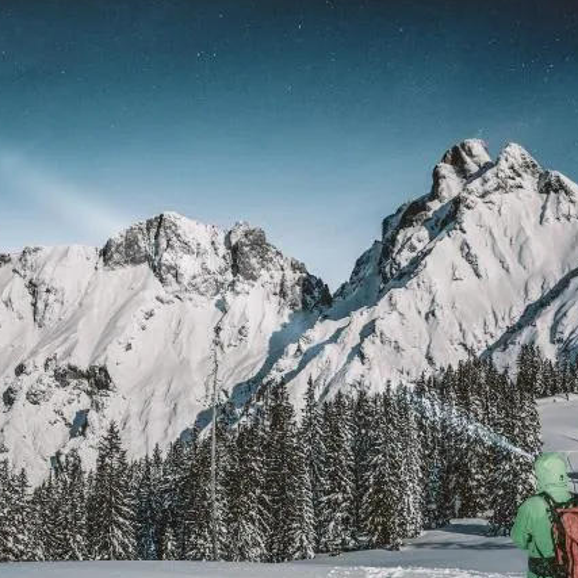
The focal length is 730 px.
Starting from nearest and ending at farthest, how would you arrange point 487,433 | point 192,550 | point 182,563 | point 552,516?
point 552,516 → point 182,563 → point 192,550 → point 487,433

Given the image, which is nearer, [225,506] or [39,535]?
[225,506]

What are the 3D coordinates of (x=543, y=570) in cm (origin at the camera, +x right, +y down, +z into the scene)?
(255, 283, 733)

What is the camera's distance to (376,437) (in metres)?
57.6

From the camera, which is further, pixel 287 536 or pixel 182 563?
pixel 287 536

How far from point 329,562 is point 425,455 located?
35.4 meters

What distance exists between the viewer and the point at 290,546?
55.3m

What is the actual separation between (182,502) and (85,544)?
10159 mm

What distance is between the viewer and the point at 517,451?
59725mm

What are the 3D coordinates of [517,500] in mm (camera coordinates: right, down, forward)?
(17642, 16333, 56605)

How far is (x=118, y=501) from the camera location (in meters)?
53.8

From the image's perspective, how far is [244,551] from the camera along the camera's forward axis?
50479 mm

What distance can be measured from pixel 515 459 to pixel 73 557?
119ft

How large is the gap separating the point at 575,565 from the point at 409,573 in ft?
48.4

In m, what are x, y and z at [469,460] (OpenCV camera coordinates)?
(17.41, 16.68, 70.98)

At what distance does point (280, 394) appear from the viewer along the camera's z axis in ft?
249

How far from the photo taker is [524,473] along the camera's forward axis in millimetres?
57953

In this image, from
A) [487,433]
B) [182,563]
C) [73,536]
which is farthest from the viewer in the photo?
[487,433]

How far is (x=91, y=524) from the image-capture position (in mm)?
56261

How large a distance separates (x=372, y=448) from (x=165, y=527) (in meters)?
18.2

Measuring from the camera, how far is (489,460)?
7110 cm

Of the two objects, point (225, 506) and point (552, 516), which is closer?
point (552, 516)

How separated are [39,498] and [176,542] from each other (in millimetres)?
19129
